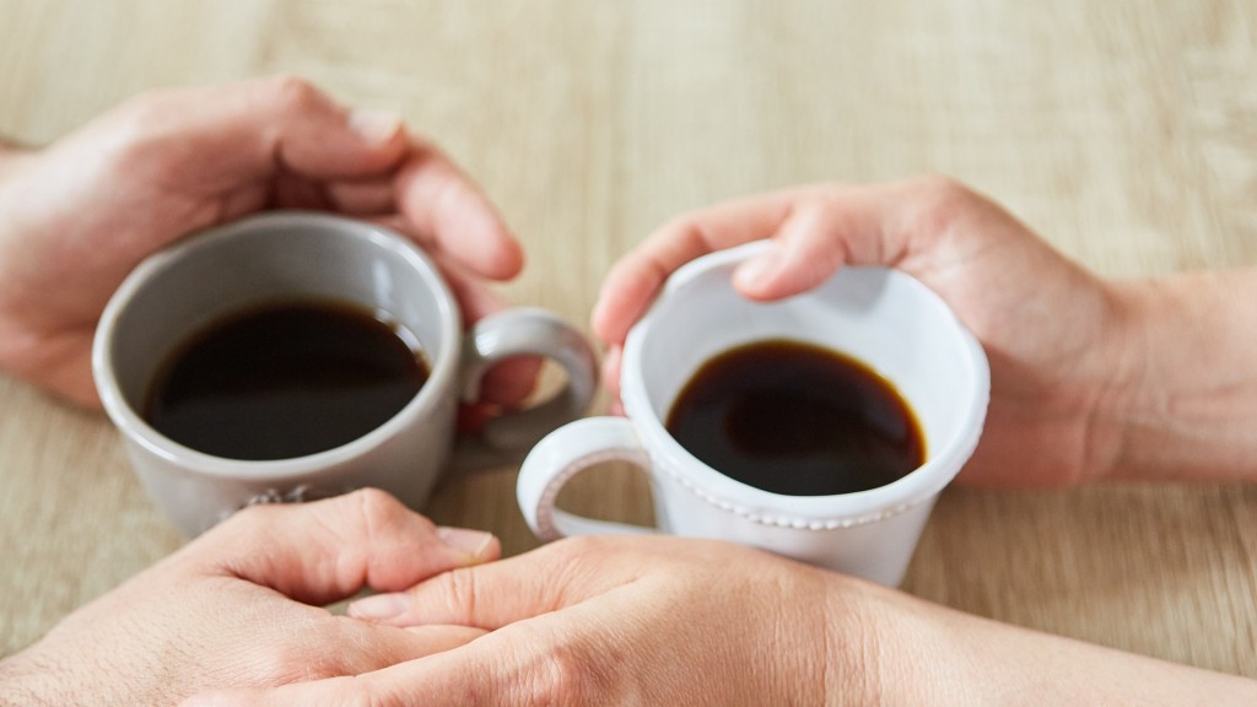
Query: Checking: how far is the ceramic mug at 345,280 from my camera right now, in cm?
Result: 44.8 centimeters.
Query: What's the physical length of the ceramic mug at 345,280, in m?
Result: 0.120 meters.
